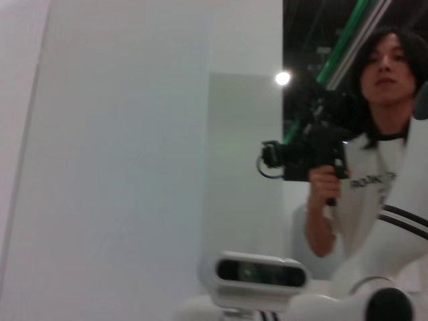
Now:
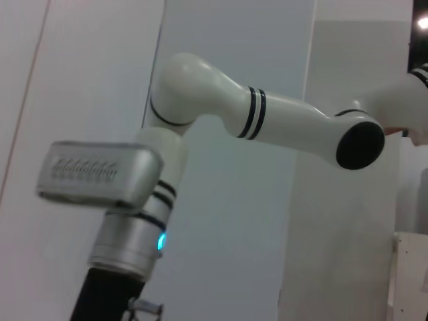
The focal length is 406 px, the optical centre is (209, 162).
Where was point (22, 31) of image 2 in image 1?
out of view
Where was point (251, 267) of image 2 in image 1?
out of view
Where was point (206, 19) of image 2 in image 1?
[95, 64]
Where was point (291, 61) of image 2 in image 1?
[191, 114]
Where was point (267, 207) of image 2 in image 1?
[173, 278]
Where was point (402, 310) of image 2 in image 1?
out of view
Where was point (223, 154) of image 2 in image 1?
[119, 218]
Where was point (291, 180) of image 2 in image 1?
[199, 244]
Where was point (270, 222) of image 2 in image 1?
[177, 295]
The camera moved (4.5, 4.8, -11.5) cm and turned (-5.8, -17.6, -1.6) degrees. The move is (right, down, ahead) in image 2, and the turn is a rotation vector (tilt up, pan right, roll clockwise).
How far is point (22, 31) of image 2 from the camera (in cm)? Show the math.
Match in image 1: out of view, so can't triangulate
Depth by eye ≈ 63.3 cm
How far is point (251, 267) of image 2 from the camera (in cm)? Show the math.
Match in image 1: out of view, so can't triangulate
Depth by eye ≈ 93.3 cm
